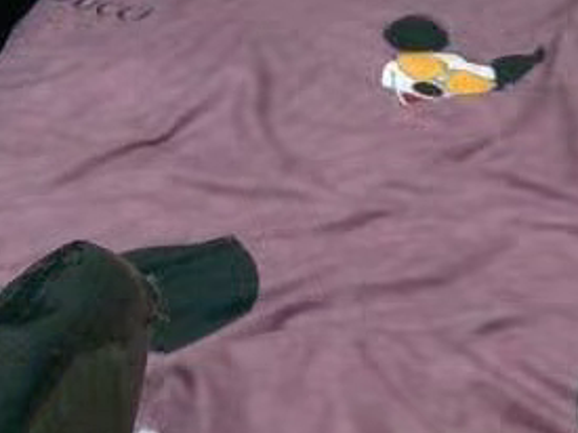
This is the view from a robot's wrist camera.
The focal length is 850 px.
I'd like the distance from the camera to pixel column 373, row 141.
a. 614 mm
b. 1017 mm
a

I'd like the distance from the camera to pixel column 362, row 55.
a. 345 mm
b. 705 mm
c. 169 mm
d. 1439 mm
b

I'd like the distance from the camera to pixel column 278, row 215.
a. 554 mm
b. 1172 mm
a

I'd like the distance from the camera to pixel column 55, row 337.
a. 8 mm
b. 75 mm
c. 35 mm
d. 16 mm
b

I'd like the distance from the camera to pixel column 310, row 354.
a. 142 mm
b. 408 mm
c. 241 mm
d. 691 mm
b

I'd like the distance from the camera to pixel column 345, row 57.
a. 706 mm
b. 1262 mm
a

